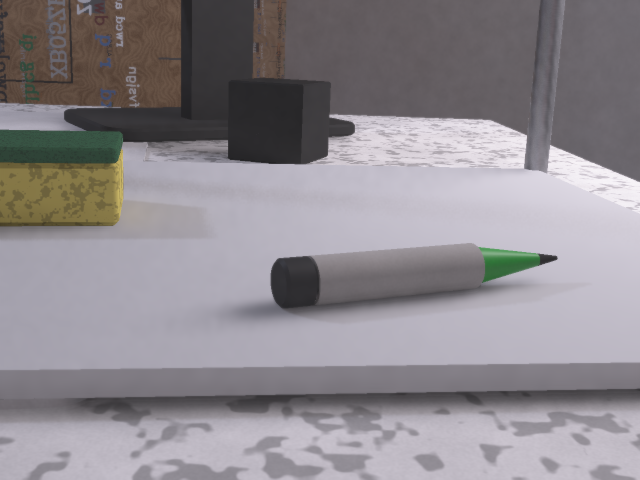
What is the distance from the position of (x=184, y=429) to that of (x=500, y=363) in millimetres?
77

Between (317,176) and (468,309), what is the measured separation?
229 mm

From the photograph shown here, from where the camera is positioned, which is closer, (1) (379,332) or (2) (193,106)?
(1) (379,332)

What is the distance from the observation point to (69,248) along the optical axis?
0.294 m

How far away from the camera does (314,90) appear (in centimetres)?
56.3

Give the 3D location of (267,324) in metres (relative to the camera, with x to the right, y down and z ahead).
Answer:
(-0.014, 0.023, 0.226)

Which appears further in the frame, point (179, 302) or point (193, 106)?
point (193, 106)

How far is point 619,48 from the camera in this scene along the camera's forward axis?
352.7 cm

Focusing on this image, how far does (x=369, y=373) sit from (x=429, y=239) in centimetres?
13.5

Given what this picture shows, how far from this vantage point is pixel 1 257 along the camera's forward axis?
28.0 cm

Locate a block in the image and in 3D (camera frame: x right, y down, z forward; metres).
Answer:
(278,120), at (-0.027, -0.079, 0.554)

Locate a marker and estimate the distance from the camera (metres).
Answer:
(392,273), 0.245 metres

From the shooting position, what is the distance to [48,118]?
2.484 feet

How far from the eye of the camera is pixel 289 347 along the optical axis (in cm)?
21.0

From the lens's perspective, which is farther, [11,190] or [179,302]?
[11,190]

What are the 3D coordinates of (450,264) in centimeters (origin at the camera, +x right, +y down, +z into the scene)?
(3.9, 0.7, 25.3)

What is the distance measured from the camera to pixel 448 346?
8.46 inches

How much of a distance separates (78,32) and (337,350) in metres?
1.503

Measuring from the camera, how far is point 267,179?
44.8 cm
